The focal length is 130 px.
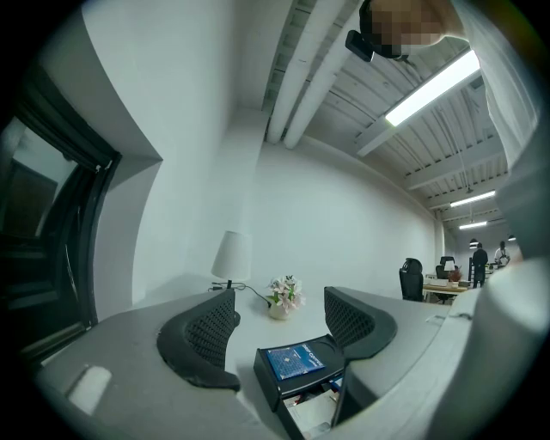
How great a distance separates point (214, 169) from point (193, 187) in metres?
0.32

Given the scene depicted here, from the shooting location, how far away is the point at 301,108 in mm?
930

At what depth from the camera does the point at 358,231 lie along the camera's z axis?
1.46m

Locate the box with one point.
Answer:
(296, 378)

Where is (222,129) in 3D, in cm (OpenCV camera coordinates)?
(-47.3, -79.9, 94.9)

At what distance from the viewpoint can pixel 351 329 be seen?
65mm

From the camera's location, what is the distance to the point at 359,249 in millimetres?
1428

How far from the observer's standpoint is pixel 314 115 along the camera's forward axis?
1357 millimetres

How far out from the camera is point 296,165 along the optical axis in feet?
4.58

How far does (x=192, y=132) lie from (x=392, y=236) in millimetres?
2605

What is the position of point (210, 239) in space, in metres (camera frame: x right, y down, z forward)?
(-0.506, 0.147, 0.937)

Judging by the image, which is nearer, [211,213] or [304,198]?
[211,213]

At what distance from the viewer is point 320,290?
123.8cm

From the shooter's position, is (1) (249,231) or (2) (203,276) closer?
(2) (203,276)

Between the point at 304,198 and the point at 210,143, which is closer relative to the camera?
the point at 210,143

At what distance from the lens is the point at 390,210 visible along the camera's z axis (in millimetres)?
1686

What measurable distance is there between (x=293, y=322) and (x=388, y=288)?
1.98 meters

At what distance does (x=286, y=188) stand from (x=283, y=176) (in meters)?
0.14
